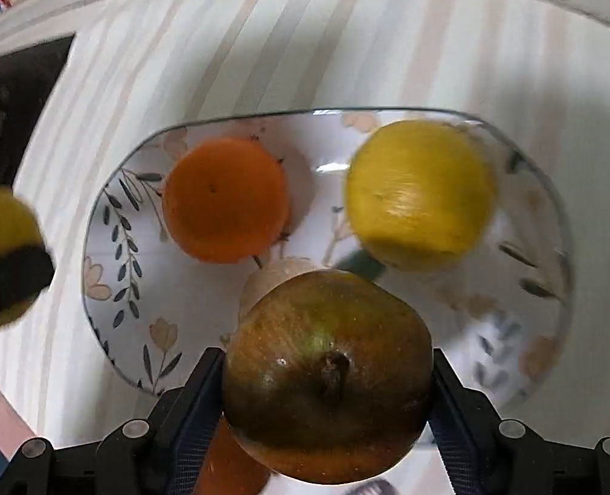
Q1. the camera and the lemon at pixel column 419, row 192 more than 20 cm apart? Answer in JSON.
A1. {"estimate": false}

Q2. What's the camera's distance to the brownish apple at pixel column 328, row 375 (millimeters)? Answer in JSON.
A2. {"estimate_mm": 83}

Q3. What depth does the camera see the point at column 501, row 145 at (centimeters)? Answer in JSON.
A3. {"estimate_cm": 15.1}

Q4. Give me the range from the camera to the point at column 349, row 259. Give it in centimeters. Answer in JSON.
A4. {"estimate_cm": 18.7}

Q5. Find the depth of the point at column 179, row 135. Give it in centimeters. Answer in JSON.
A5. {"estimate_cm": 21.0}

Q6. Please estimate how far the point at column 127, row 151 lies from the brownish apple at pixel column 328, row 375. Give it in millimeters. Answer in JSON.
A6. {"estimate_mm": 246}

